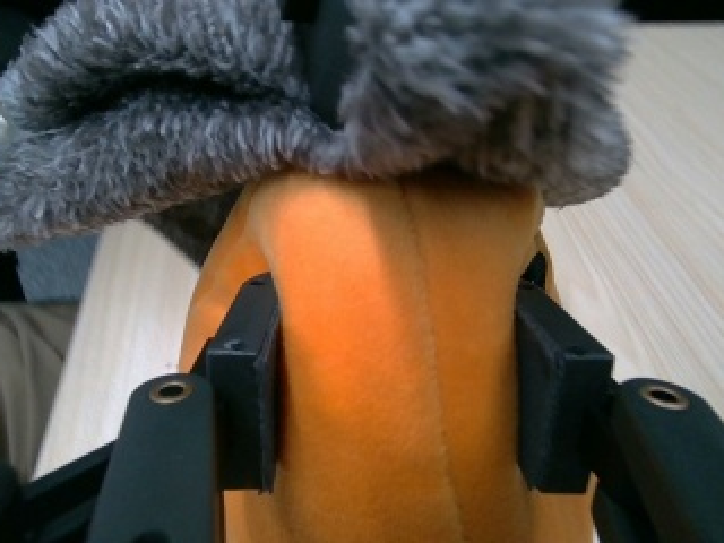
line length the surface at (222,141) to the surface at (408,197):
0.035 m
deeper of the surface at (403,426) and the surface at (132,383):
the surface at (132,383)
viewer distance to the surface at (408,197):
0.076 m
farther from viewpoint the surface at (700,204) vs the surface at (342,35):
the surface at (700,204)
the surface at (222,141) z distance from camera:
0.085 m
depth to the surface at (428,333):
0.075 m
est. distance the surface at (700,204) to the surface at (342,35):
0.333 m
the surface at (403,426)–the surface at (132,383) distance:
0.172 m
